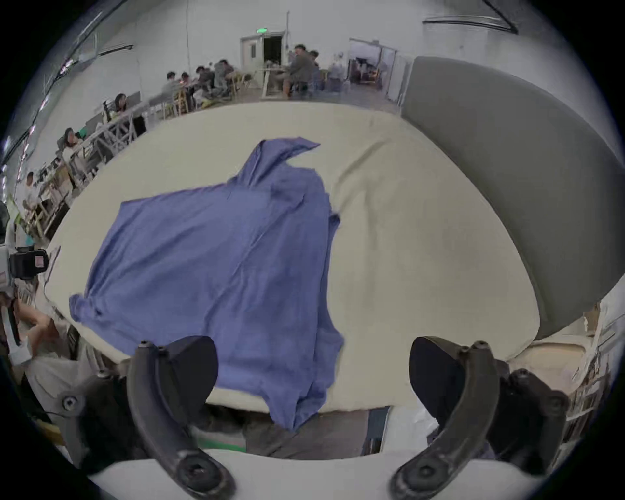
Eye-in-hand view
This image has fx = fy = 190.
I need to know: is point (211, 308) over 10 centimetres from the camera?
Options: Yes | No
Yes
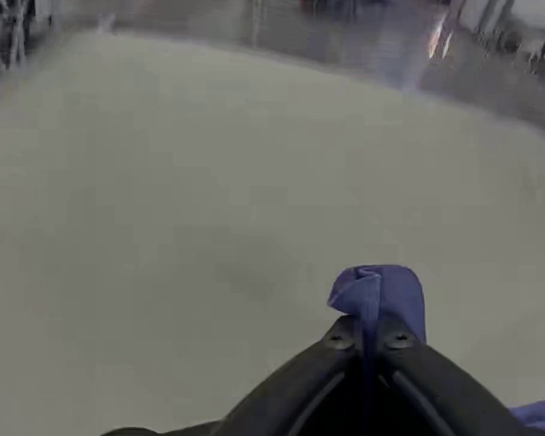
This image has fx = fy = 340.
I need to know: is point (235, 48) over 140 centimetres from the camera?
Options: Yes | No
No
